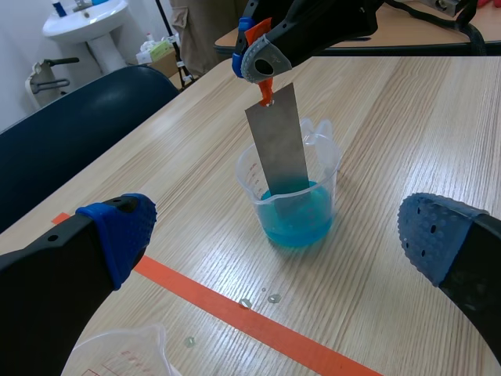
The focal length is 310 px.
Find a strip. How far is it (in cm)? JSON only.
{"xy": [296, 346], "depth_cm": 24.2}
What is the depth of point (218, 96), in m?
0.603
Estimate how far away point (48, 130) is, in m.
0.555
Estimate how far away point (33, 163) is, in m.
0.531
